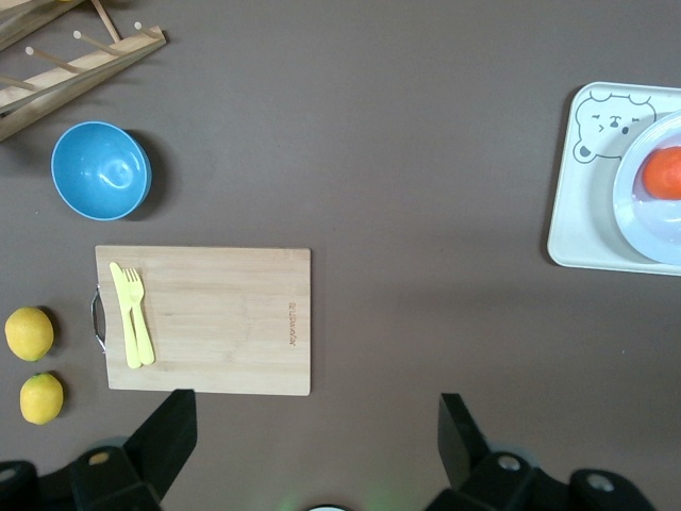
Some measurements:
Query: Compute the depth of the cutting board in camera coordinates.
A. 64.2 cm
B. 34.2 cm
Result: A
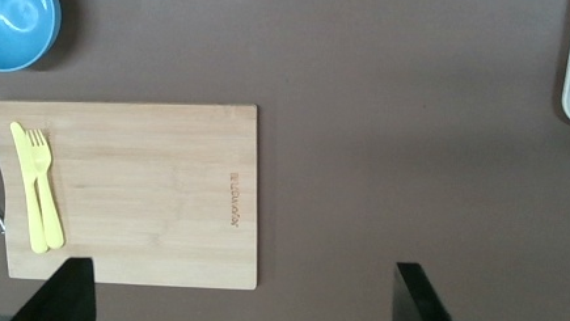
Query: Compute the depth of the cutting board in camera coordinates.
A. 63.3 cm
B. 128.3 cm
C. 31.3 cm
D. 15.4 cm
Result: A
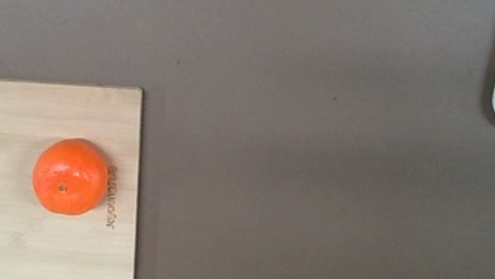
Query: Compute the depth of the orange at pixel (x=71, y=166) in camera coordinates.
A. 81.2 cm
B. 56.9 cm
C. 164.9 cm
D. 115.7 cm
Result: B
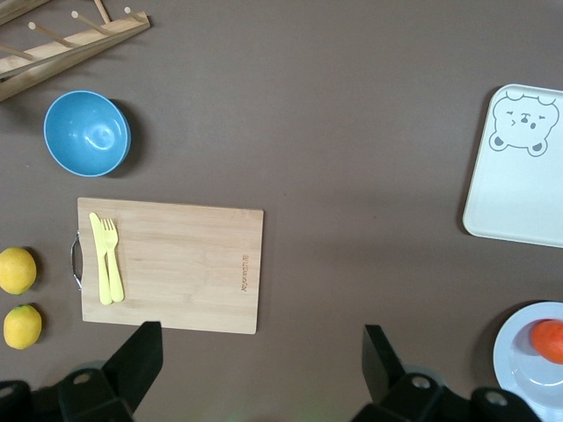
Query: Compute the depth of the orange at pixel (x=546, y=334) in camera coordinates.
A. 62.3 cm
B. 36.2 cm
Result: A
